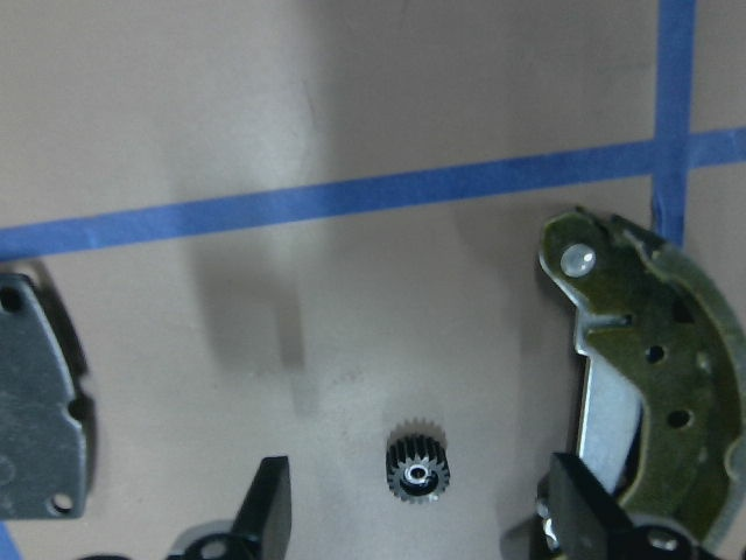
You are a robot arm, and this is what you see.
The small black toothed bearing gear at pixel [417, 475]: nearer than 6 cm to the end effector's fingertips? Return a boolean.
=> True
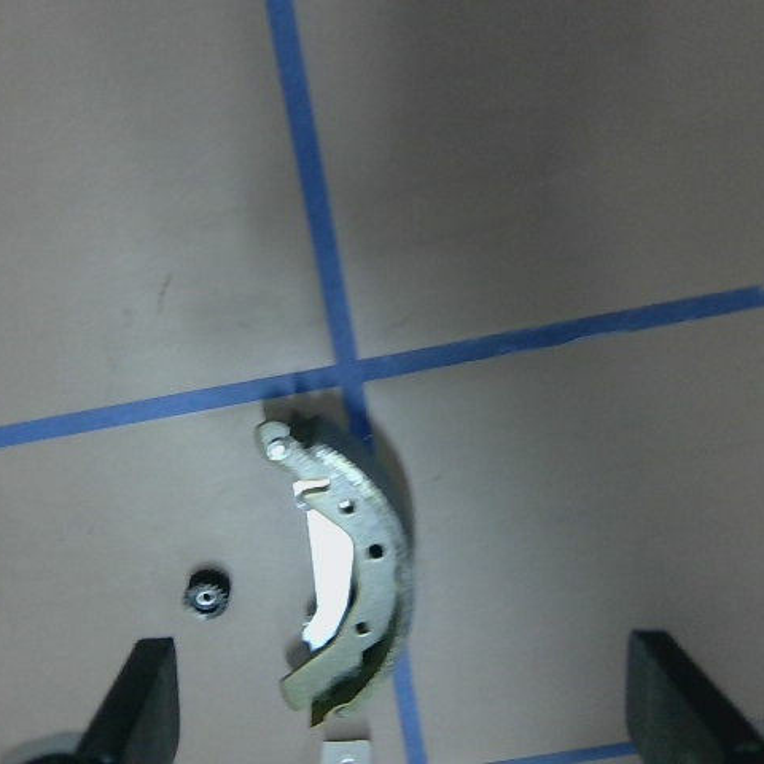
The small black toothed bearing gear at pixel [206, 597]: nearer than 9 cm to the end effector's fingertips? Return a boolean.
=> False
